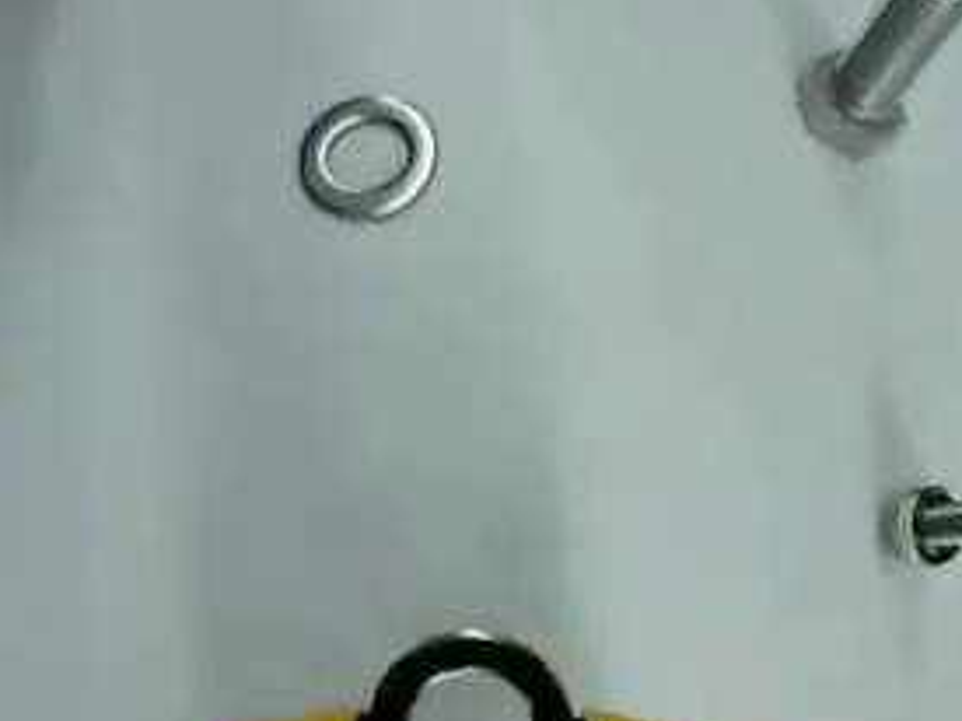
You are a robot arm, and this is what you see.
1. Verify: width of the small washer at (390, 197) > 14 mm? Reply YES or NO.
YES
2. What distance is the large bolt at (855, 85) from the camera at? I need it in mm.
About 162 mm
